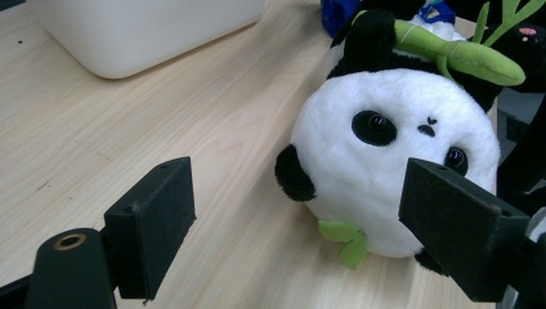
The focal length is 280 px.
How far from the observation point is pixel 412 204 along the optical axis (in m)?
0.093

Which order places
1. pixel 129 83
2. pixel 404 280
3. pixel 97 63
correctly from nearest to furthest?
pixel 404 280 < pixel 97 63 < pixel 129 83

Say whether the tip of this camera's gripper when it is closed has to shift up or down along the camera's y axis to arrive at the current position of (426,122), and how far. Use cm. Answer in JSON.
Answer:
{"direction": "up", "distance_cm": 2.5}

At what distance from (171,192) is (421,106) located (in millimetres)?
141

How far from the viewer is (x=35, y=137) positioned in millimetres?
246

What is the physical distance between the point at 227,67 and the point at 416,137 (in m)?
0.244

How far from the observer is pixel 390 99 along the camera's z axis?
6.54 inches

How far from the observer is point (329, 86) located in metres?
0.193

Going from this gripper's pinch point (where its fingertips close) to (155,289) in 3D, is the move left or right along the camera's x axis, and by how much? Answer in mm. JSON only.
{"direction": "left", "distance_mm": 40}

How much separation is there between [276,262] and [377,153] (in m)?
0.110

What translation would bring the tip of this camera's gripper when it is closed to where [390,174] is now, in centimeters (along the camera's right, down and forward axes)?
(5.4, 0.3, 3.7)

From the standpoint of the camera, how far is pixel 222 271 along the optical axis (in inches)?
7.79

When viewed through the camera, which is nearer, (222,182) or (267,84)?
(222,182)

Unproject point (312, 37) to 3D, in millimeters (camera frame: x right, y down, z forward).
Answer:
(55, -164, 392)

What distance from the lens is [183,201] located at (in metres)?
0.091

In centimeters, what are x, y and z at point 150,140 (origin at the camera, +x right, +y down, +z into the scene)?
(-11.4, -1.3, 25.8)

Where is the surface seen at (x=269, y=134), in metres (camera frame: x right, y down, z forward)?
(-0.003, -0.020, 0.278)

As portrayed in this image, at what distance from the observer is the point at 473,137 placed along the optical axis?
0.160 m

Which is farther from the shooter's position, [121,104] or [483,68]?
[121,104]

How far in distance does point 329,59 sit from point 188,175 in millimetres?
201

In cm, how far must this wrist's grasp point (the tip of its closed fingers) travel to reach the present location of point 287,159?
7.3

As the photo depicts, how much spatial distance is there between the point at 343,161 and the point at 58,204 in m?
0.215

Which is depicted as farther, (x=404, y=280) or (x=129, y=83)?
(x=129, y=83)

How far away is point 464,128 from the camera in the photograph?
0.516ft

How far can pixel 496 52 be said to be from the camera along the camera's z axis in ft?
0.548

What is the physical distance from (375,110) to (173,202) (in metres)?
0.132

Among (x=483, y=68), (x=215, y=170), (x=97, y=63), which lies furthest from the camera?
(x=97, y=63)
